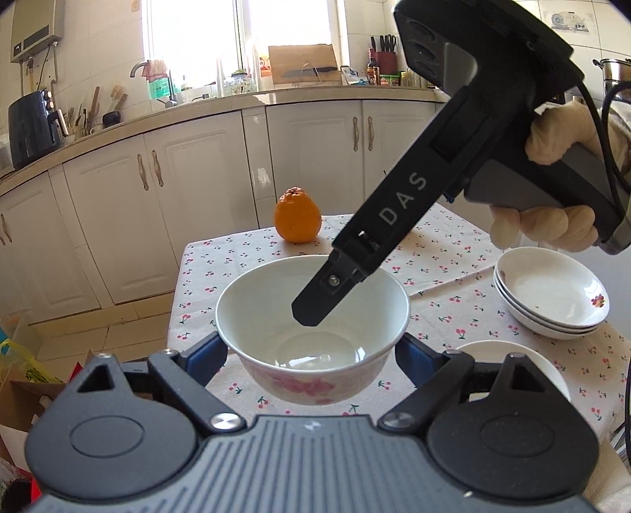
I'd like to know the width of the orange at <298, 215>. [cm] ~8.0 cm
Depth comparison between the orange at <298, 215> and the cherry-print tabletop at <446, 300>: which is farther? the orange
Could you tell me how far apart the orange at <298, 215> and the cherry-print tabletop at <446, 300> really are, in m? ~0.264 m
